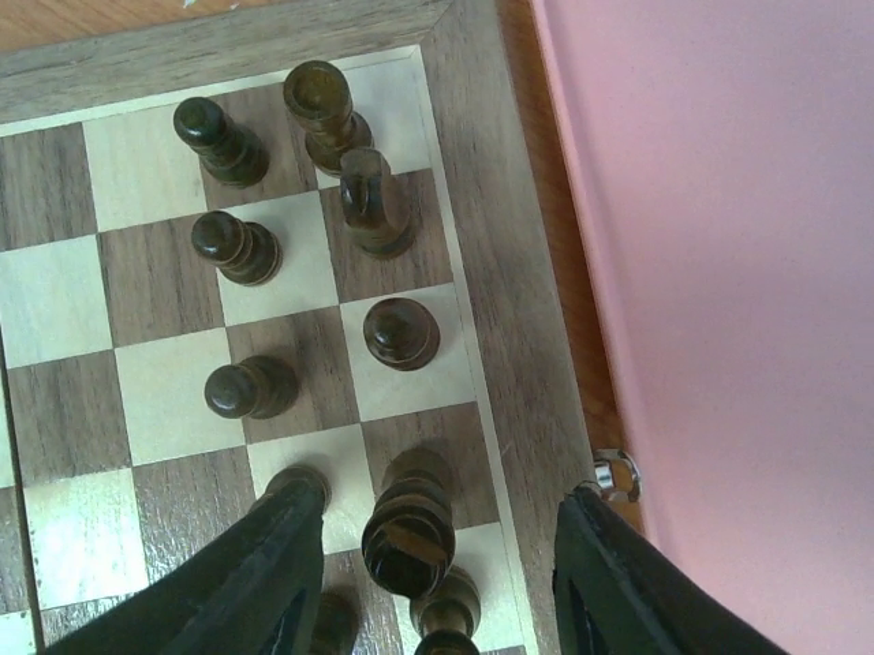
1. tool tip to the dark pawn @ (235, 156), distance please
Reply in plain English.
Right now, the dark pawn @ (235, 156) is 0.095m from the gripper tips.
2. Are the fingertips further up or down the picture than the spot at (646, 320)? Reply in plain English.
The fingertips are further down in the picture.
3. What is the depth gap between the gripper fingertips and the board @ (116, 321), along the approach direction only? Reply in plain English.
Along where the gripper points, the separation between its tips and the board is 0.052m.
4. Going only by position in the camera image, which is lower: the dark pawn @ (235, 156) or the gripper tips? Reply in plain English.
In the camera image, the gripper tips appear lower than the dark pawn @ (235, 156).
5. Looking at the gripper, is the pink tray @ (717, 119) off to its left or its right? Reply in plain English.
Horizontally, the pink tray is offset from the gripper to the right.
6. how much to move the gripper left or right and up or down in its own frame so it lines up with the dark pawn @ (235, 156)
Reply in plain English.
In the gripper's frame, pointing the fingers straight at the dark pawn @ (235, 156) calls for a shift of 0.051m to the left and 0.053m up.
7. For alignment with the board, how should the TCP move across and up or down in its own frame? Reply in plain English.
In the wrist camera view, aligning the jaws with the board takes a move of 0.085m to the left and 0.014m up.
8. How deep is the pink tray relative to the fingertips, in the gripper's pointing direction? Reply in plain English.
The forward distance from the fingertips along the gripper's pointing direction to the pink tray is 0.103m.
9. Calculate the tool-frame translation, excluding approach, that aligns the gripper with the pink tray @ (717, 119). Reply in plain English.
The sideways and vertical offset from the gripper's axis to the pink tray @ (717, 119) is 0.082m to the right and 0.059m up.
